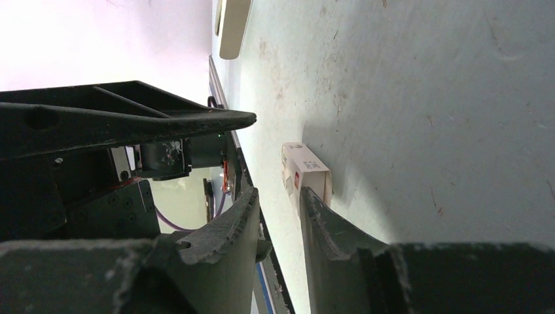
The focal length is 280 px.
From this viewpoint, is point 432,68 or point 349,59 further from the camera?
point 349,59

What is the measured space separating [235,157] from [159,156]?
11.4 cm

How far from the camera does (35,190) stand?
11.9cm

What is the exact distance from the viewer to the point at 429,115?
0.095 metres

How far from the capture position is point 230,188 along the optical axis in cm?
47.2

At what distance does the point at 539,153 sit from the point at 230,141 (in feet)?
1.402

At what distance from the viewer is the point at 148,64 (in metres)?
0.668

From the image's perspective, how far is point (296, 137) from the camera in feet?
0.689

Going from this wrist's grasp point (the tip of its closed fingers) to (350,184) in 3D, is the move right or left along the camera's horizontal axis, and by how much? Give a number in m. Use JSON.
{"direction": "right", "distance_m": 0.037}

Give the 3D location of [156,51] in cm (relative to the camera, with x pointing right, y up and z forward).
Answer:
(-28.9, 24.8, 65.4)

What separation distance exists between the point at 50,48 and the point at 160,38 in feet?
0.724

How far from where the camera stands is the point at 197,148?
1.523 feet

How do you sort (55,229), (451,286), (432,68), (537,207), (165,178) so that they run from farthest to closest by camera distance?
1. (165,178)
2. (55,229)
3. (432,68)
4. (537,207)
5. (451,286)

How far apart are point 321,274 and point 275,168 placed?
19.7 centimetres

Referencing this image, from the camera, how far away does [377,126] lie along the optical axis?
4.77 inches

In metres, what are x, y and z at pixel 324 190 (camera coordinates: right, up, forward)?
(0.026, -0.019, 0.165)

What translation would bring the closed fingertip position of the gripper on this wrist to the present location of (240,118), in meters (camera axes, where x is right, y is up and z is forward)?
(-0.017, 0.036, -0.022)

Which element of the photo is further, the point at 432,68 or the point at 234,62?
the point at 234,62

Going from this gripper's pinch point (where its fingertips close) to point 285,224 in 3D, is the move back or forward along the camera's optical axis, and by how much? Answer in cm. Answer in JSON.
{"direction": "forward", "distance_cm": 10.3}

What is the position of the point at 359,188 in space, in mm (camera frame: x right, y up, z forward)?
(39, -15, 139)

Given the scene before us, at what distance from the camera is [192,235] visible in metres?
0.083

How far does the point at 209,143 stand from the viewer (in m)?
0.470

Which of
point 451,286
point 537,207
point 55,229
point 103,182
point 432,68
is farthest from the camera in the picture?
point 103,182

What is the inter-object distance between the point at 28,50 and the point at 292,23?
0.665 metres

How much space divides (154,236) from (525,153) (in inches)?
7.37

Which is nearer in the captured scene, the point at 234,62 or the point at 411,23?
the point at 411,23

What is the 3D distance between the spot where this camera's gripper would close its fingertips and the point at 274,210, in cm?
13.7
